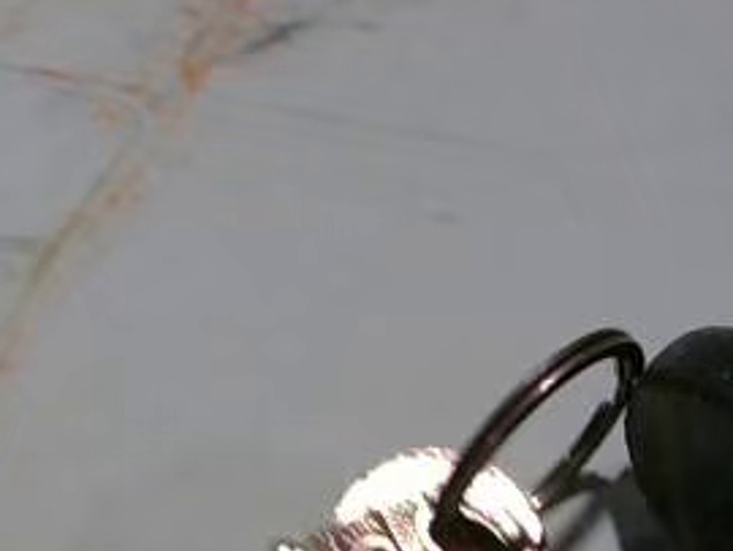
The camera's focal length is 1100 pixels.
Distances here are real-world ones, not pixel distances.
### Give me the direct distance from point (536, 207) to point (234, 120).
2.1 in

### what is distance of point (131, 280) to the camera
5.8 in

### Tell me the distance from the viewpoint to point (655, 80).
7.0 in

### How far are point (131, 280) and point (395, 451) from each other?
1.8 in

### which one is more distant point (536, 207) or point (234, 120)
Point (234, 120)

### What's the distance from my viewpoint to point (397, 308)?
5.5 in

